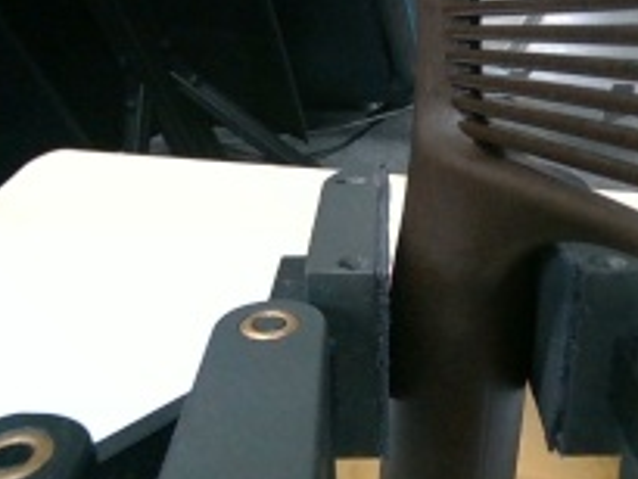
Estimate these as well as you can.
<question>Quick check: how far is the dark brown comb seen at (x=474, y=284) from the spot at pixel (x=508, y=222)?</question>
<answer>10 millimeters</answer>
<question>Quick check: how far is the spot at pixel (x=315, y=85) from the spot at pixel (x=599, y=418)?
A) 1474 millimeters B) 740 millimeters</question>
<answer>A)</answer>
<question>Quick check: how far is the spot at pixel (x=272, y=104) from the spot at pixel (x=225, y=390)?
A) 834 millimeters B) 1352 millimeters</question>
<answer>B)</answer>
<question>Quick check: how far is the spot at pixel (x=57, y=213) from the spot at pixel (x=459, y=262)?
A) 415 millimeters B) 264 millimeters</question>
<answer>A)</answer>
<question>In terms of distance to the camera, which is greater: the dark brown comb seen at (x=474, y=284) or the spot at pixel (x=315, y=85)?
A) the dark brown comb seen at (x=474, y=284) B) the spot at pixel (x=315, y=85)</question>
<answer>B)</answer>
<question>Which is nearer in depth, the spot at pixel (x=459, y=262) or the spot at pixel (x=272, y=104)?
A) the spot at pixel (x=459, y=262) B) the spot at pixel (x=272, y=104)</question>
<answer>A)</answer>
